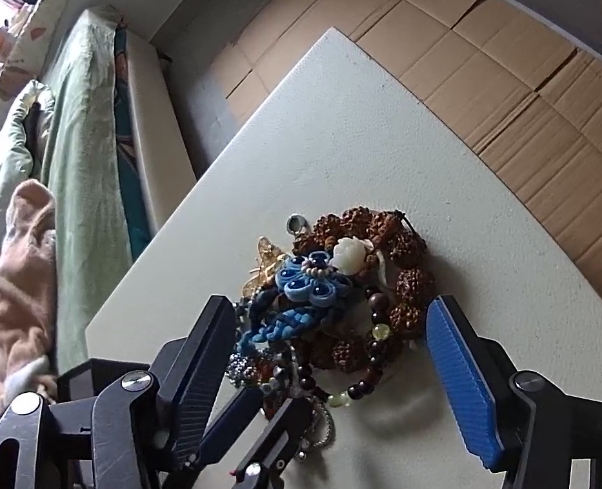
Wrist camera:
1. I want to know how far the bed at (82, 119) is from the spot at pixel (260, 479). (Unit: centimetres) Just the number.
83.0
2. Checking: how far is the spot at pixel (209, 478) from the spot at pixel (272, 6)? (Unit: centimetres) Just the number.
127.5
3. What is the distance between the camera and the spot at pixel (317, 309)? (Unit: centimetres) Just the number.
20.0
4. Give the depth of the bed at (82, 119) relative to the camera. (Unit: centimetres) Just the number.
74.2
